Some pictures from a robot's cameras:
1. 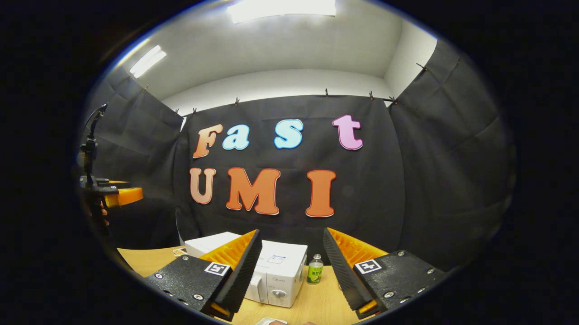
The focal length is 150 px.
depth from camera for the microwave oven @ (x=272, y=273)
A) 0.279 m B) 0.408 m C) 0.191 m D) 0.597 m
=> A)
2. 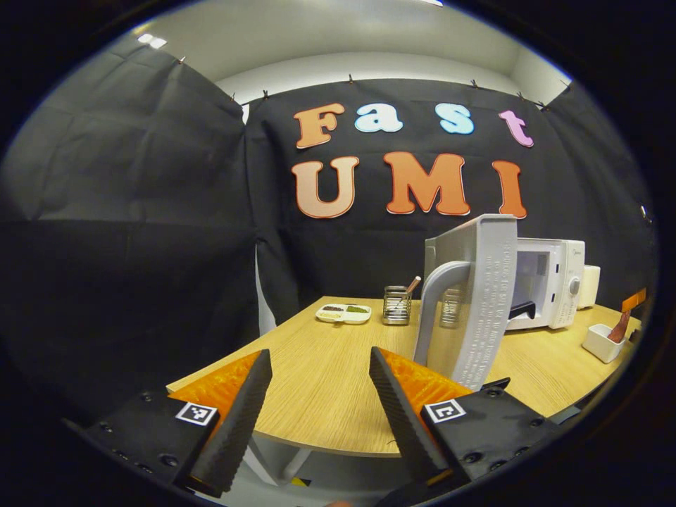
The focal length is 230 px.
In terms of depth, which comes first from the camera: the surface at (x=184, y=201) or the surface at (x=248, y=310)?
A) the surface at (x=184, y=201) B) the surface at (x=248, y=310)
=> A)
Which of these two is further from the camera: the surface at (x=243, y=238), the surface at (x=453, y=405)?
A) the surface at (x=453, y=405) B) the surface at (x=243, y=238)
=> B)
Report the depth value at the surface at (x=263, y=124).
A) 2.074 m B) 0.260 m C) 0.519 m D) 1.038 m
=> D)
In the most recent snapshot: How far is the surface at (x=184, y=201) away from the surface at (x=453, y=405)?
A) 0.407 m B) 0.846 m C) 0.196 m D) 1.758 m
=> B)
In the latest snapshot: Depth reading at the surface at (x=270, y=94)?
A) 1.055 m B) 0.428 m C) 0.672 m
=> A)
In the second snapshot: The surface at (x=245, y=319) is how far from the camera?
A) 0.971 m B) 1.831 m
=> A)
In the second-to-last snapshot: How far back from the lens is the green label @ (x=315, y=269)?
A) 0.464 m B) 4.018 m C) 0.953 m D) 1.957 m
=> A)
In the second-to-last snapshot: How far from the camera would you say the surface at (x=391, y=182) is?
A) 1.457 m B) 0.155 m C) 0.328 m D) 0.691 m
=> D)
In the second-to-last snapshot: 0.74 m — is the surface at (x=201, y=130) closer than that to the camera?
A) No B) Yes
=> A)
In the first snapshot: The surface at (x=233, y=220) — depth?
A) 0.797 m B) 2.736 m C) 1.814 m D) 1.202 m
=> A)
